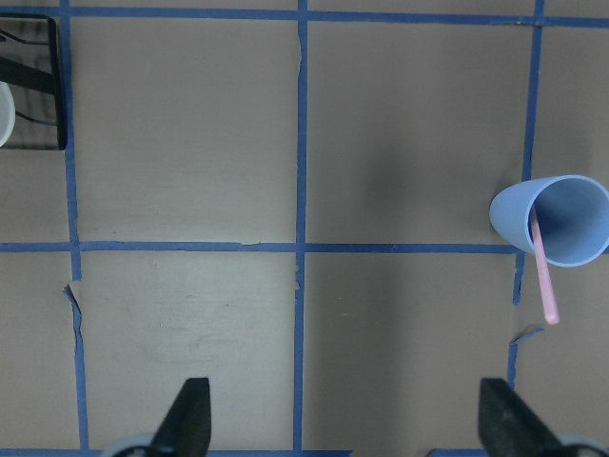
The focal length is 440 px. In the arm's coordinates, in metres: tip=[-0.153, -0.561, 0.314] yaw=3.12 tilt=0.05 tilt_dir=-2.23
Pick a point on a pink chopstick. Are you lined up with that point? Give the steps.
Pink chopstick: at (550, 309)
Going straight down, the gripper lands at: (311, 261)
Offset right in the picture ≈ 0.192 m
Offset up in the picture ≈ -0.027 m
Picture right, in the arm's axes = (cos(yaw), sin(yaw)) = (cos(3.12), sin(3.12)) = (-1.000, 0.022)
Picture up, in the arm's axes = (-sin(yaw), cos(yaw)) = (-0.022, -1.000)
Move = offset right × picture right + offset up × picture up = 0.192 × (-1.000, 0.022) + (-0.027) × (-0.022, -1.000) = (-0.191, 0.031) m
Target = tip + move = (-0.153, -0.561) + (-0.191, 0.031) = (-0.344, -0.530) m
Distance to move = √((-0.191)² + 0.031²) = 0.193 m
Lined up (within 0.02 m)? 0.193 ≥ 0.02, so no
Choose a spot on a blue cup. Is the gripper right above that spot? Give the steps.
Blue cup: at (572, 202)
Going straight down, the gripper lands at: (311, 261)
Offset right in the picture ≈ 0.252 m
Offset up in the picture ≈ 0.059 m
Picture right, in the arm's axes = (cos(yaw), sin(yaw)) = (cos(3.12), sin(3.12)) = (-1.000, 0.022)
Picture up, in the arm's axes = (-sin(yaw), cos(yaw)) = (-0.022, -1.000)
Move = offset right × picture right + offset up × picture up = 0.252 × (-1.000, 0.022) + 0.059 × (-0.022, -1.000) = (-0.253, -0.053) m
Target = tip + move = (-0.153, -0.561) + (-0.253, -0.053) = (-0.406, -0.614) m
Distance to move = √((-0.253)² + (-0.053)²) = 0.258 m
Lined up (within 0.02 m)? 0.258 ≥ 0.02, so no
